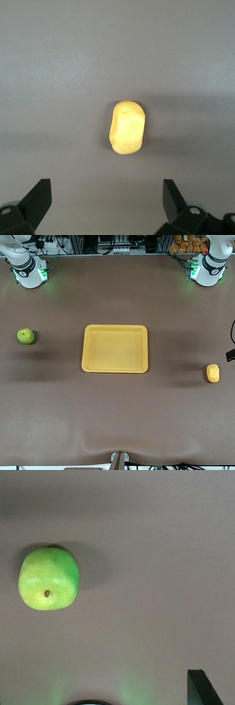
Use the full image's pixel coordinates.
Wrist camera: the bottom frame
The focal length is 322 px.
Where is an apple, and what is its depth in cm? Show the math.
Pixel: (49, 577)
Endpoints: (48, 545), (48, 610)
Size in pixels = 610 - 545 = 65 px
Physical size ~ 8.3 cm
Depth = focal length * physical size / size in pixels = 322 * 8.3 / 65 = 41.1 cm
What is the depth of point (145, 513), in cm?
40.9
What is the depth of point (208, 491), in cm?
39.5
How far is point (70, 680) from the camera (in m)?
0.595
